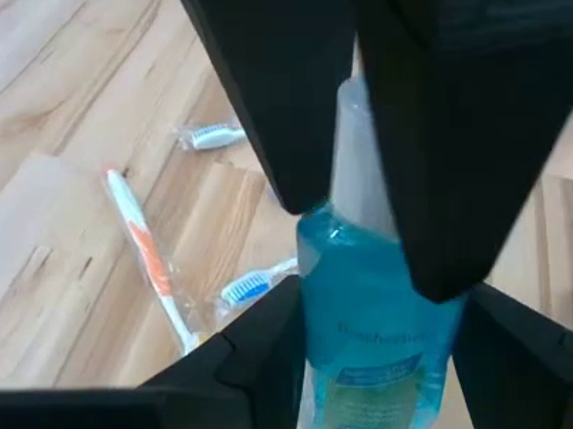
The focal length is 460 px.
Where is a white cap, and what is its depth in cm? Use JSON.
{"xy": [359, 199], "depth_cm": 7.3}
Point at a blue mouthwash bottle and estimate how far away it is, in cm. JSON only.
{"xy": [381, 334], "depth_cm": 8.5}
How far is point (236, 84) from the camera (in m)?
0.086
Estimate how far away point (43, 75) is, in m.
0.385
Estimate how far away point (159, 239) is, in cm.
31.5
